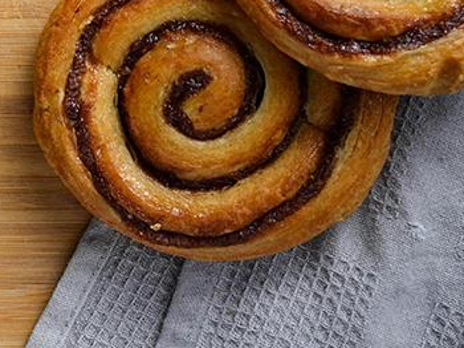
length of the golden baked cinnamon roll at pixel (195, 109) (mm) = 97
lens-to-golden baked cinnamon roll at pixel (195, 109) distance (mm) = 450
